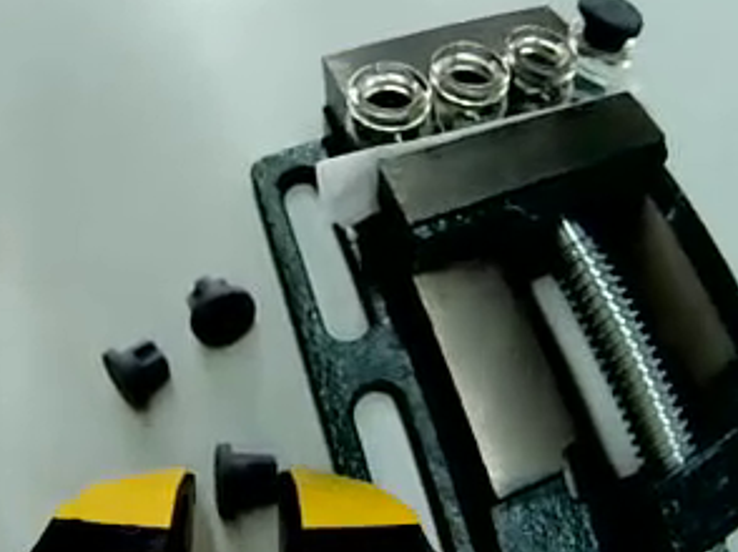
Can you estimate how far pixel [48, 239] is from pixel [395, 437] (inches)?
5.4 in
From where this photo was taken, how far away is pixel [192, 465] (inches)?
5.3 in
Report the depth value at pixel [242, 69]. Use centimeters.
20.4 cm
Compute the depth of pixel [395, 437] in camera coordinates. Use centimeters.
13.6 cm
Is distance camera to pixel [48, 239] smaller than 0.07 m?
no
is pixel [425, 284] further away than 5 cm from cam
yes
